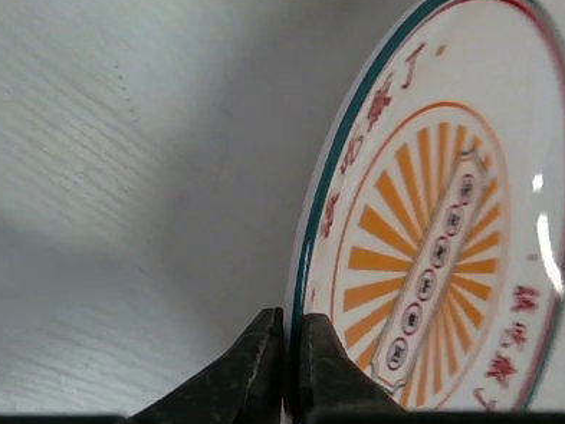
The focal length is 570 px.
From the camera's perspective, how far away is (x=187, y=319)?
17.9cm

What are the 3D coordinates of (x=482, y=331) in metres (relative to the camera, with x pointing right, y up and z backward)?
(0.091, -0.054, -0.247)

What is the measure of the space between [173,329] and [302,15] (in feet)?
0.356

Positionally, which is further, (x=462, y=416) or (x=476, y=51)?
(x=476, y=51)

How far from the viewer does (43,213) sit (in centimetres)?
15.3

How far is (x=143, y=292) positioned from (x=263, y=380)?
0.272 feet

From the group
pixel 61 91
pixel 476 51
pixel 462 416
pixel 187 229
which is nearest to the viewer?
pixel 462 416

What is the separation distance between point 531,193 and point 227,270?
0.496 ft

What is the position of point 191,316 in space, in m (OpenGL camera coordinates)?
(-0.029, -0.034, -0.180)

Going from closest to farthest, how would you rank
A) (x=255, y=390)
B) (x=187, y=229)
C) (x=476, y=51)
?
(x=255, y=390)
(x=187, y=229)
(x=476, y=51)

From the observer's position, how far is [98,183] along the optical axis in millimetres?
159

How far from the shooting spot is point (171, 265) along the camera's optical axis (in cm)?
17.4

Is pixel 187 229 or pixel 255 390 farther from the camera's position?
pixel 187 229

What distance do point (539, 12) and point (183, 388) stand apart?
21.1 centimetres

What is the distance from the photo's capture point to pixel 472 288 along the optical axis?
0.780 feet

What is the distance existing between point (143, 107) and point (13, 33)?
35mm

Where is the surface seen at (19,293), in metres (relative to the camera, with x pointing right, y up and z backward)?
(-0.070, -0.022, -0.152)

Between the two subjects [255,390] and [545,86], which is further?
[545,86]

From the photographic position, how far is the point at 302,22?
187 mm

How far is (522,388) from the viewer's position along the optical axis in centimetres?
26.2

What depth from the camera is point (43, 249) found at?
154mm

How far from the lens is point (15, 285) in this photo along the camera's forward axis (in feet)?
0.497

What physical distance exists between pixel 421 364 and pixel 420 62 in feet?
0.383
